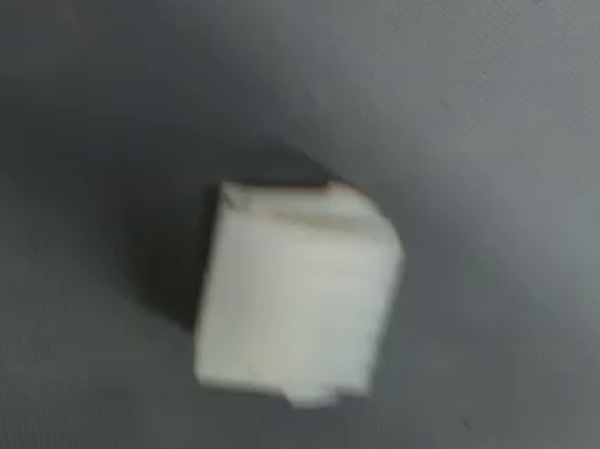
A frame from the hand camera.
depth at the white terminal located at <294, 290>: 14.8 cm.
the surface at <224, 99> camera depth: 14.7 cm.
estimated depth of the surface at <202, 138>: 14.9 cm.
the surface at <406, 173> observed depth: 15.3 cm.
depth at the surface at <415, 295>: 16.1 cm.
